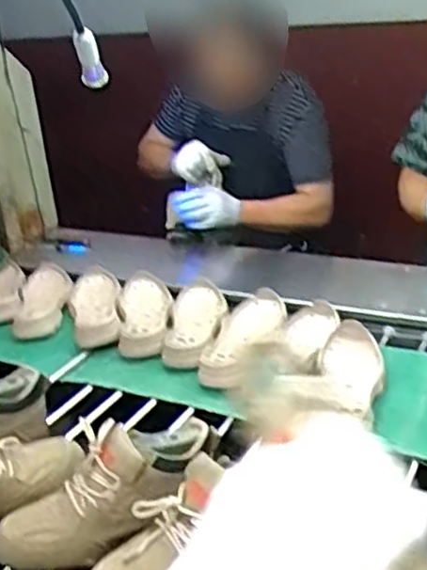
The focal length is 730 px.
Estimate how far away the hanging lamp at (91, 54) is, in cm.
143.0
